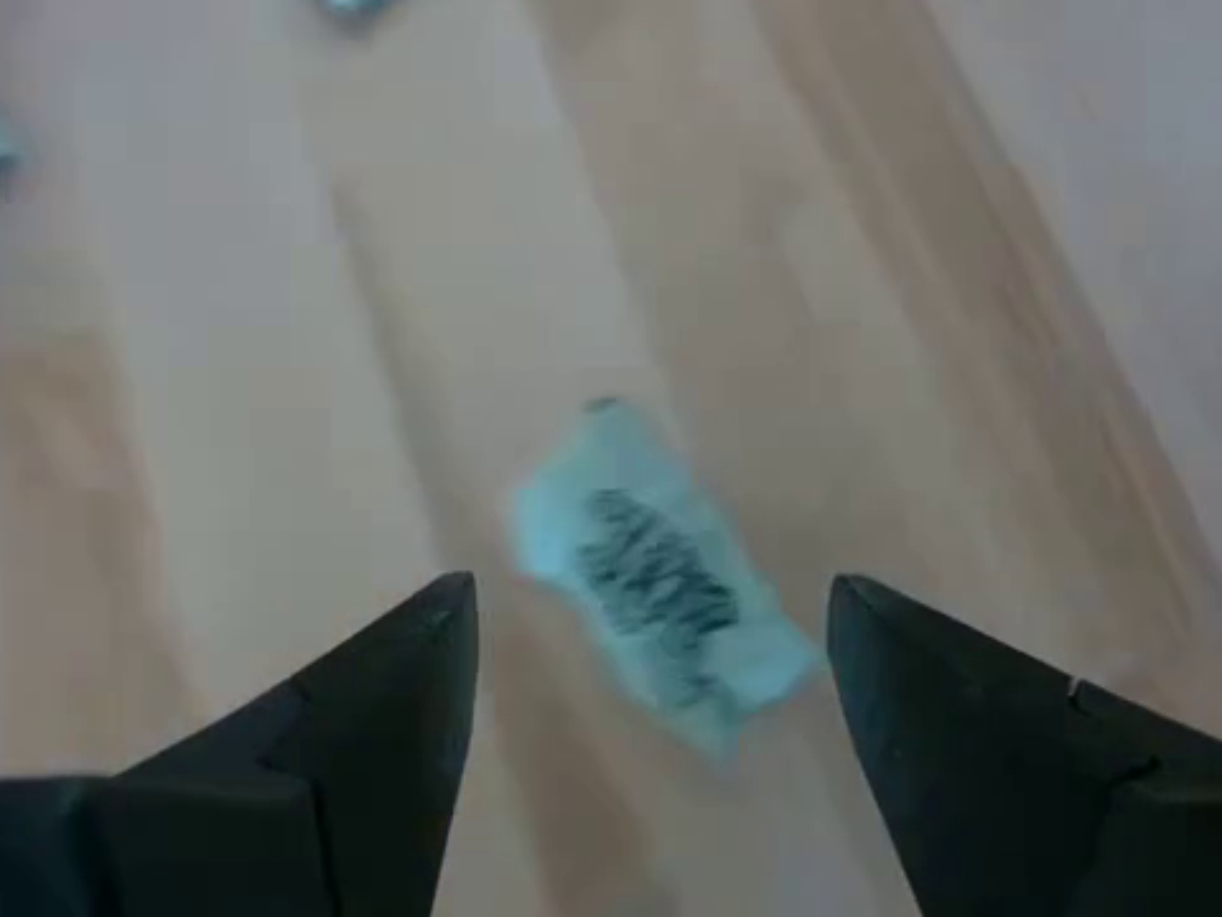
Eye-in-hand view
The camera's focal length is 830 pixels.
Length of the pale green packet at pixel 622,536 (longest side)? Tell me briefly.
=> 5.1 centimetres.
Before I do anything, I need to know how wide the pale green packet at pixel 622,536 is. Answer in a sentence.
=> That'd be about 2.8 centimetres.
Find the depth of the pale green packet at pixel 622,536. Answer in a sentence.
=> Its depth is about 13.2 centimetres.
